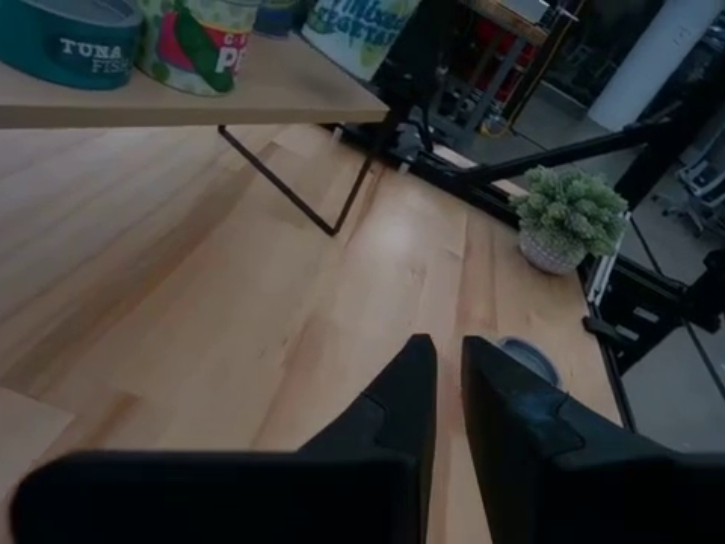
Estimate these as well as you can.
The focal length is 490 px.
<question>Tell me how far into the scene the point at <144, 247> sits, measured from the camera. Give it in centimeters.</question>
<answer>40</answer>
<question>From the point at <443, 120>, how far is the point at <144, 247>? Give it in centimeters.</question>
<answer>296</answer>
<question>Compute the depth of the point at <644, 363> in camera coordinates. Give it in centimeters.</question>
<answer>221</answer>
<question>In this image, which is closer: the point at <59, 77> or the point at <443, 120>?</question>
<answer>point at <59, 77></answer>
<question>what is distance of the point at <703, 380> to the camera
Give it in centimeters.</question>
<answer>233</answer>
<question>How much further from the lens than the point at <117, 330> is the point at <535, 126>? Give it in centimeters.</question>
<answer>349</answer>
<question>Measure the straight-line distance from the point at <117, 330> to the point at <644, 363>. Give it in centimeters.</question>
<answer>244</answer>
